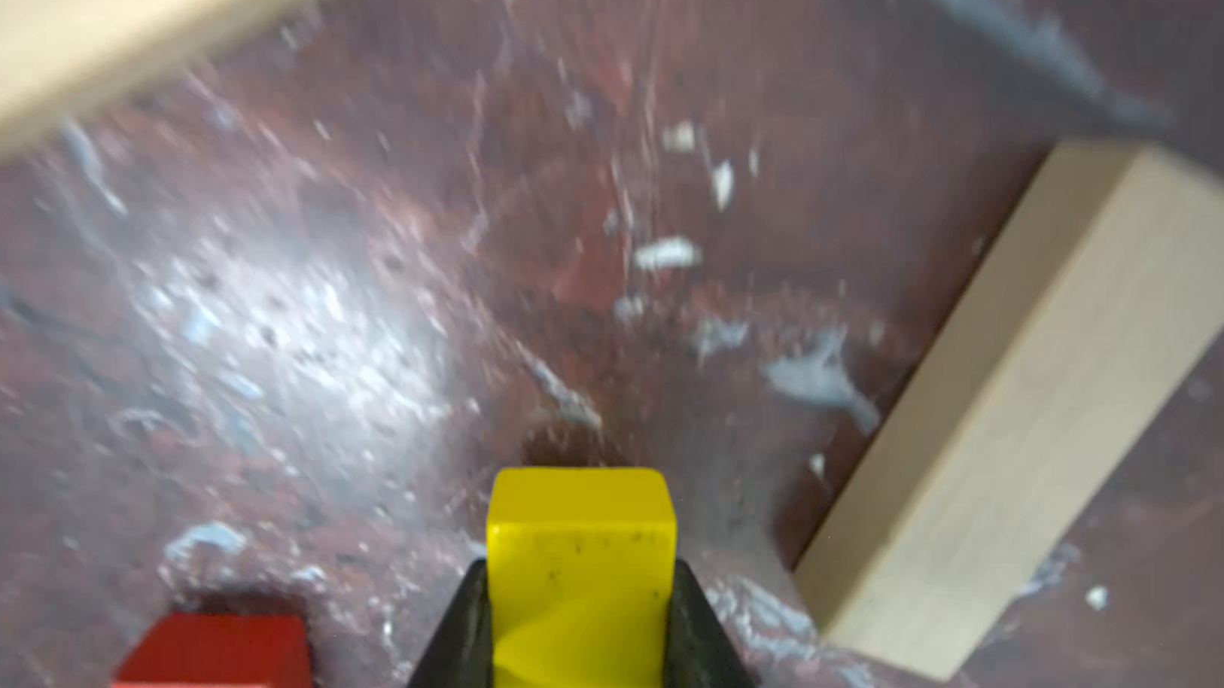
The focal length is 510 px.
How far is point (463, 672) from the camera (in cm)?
6.9
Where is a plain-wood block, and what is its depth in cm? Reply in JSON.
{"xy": [1131, 254], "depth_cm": 7.5}
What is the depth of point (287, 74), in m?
0.08
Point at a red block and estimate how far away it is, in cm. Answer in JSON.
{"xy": [212, 684], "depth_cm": 9.5}
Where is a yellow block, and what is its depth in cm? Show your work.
Pixel: (579, 527)
Opposite edges: (492, 611), (666, 611)
Size in the image = 666 - 492 = 174 px
Real size: about 2.8 cm
Depth = focal length * real size / size in the image = 510 * 2.8 / 174 = 8.2 cm
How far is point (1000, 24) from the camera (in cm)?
7.9
